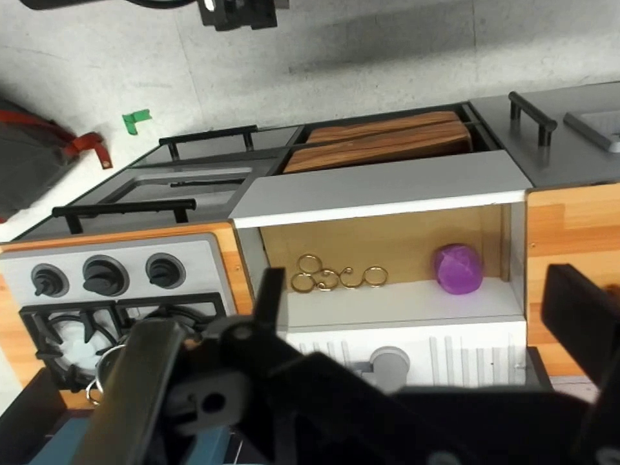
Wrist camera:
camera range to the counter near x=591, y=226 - 0.49 metres
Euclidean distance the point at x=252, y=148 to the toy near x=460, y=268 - 0.51 metres
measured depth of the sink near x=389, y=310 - 0.62 metres
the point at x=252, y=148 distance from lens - 0.96 metres
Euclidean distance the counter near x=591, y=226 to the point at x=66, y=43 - 1.14 metres
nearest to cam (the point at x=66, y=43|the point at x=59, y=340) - the point at x=59, y=340
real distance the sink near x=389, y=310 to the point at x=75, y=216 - 0.46 metres
